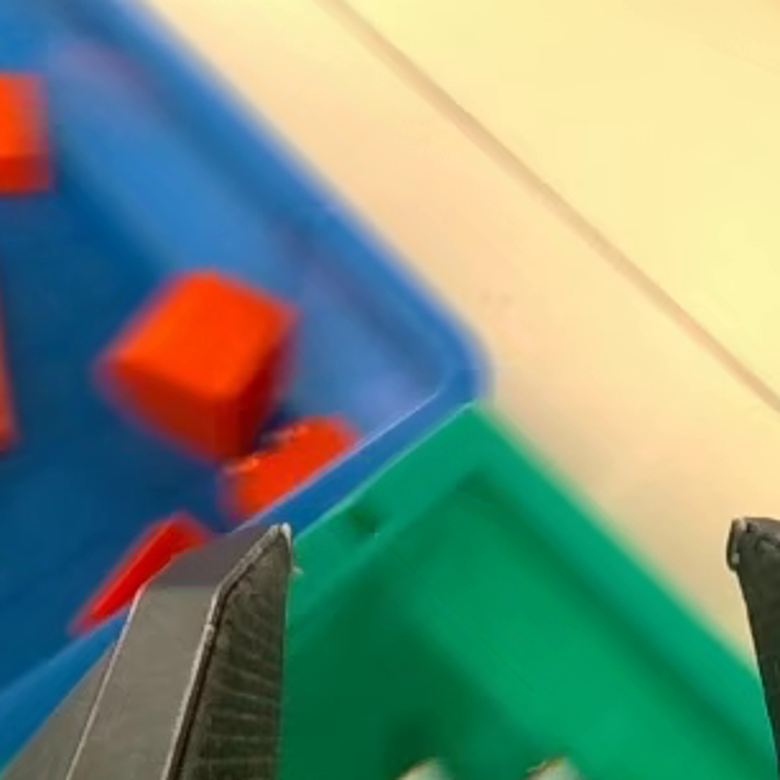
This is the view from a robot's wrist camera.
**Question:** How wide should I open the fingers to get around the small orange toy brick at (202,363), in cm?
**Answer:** 3.8 centimetres.

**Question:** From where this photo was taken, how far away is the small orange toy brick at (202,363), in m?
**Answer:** 0.227 metres.

